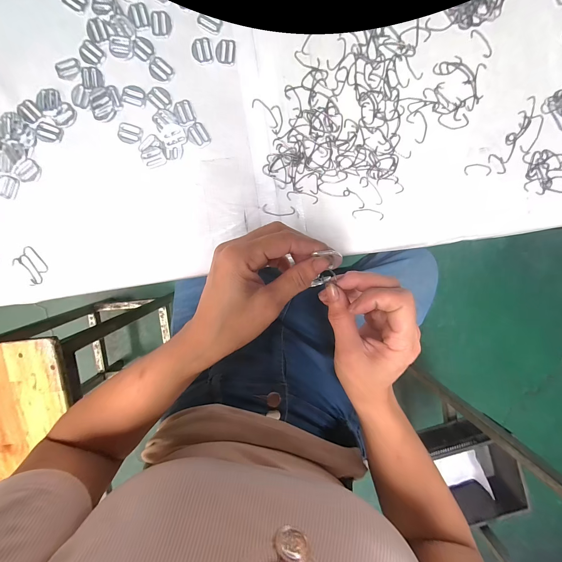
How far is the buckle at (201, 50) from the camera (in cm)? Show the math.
Edge pixels: (202, 37), (202, 63)
True span ≈ 3.0 cm
Apparent span = 63 - 37 = 26 px
Focal length ≈ 250 px
Depth = focal length × true span / apparent span = 250 × 3.0 / 26 = 28.8 cm
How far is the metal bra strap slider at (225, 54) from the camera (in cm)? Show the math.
Edge pixels: (225, 39), (225, 65)
True span ≈ 3.0 cm
Apparent span = 65 - 39 = 26 px
Depth = focal length × true span / apparent span = 250 × 3.0 / 26 = 28.8 cm
